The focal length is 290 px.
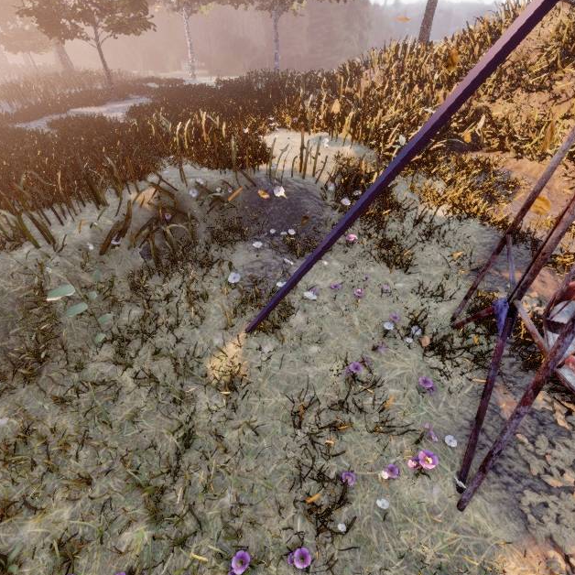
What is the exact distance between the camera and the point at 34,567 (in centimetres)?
301

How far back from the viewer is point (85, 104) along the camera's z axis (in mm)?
19003

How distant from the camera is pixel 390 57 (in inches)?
594

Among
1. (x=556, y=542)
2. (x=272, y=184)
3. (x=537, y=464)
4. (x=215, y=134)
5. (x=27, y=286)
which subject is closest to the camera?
(x=556, y=542)

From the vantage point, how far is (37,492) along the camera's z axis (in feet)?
11.6

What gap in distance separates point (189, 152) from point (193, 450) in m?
9.29

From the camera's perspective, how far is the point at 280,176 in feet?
27.9

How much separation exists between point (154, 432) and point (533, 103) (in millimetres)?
16628

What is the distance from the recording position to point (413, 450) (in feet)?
12.3

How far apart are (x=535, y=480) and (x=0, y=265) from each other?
894 centimetres

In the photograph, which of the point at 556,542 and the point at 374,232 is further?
the point at 374,232

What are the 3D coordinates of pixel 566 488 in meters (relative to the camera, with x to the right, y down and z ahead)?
(3.40, 2.45, 3.58)

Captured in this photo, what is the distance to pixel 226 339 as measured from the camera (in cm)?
526

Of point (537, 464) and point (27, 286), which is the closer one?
point (537, 464)

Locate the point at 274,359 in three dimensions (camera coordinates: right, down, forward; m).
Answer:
(-0.22, 1.20, 4.89)

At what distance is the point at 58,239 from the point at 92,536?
16.3 feet

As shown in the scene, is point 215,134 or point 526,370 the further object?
point 215,134

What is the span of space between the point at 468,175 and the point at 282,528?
10.8m

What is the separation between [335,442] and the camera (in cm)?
386

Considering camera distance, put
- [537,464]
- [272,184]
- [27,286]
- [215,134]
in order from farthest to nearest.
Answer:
[215,134] → [272,184] → [27,286] → [537,464]

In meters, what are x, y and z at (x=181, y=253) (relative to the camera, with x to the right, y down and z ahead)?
(-2.49, -0.81, 6.90)

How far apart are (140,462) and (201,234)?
5502mm

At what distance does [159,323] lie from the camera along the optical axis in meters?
5.49
